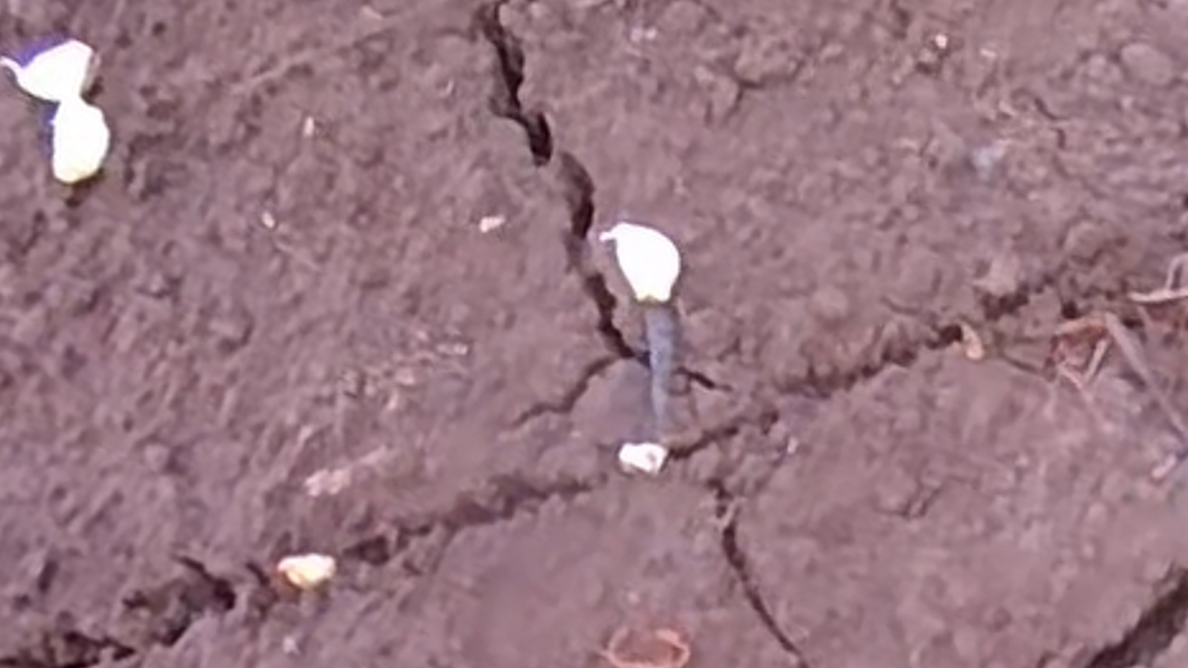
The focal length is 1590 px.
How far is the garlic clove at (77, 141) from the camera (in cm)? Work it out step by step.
Endpoints: (77, 97), (77, 185)
Actual span ~ 3.5 cm
Span in the image = 185 - 97 = 88 px
Depth = focal length * actual span / span in the image = 1590 * 3.5 / 88 = 63.2 cm
